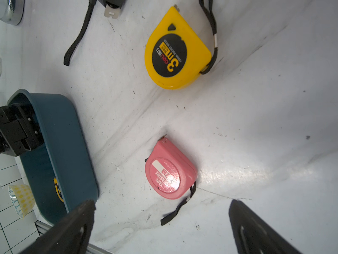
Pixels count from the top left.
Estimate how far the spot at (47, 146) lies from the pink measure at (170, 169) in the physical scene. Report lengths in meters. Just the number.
0.194
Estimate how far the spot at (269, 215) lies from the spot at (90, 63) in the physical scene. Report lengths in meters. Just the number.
0.292
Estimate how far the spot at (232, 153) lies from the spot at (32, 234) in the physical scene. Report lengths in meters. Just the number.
0.895
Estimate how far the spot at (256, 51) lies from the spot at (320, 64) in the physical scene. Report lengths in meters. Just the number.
0.042
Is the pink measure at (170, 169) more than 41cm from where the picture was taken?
No.
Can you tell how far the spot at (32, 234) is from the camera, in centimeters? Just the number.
58.7
